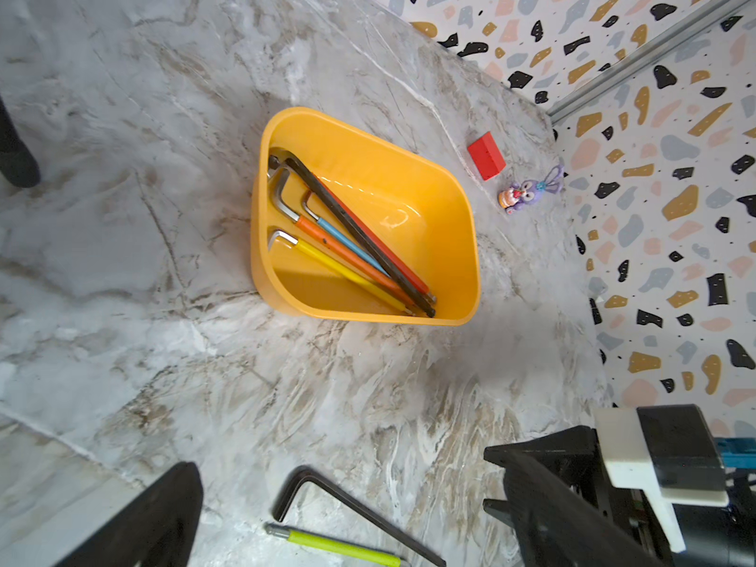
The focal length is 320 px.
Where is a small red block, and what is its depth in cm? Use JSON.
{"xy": [483, 148], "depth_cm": 48.1}
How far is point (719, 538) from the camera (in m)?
0.192
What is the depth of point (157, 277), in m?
0.235
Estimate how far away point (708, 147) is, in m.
0.561
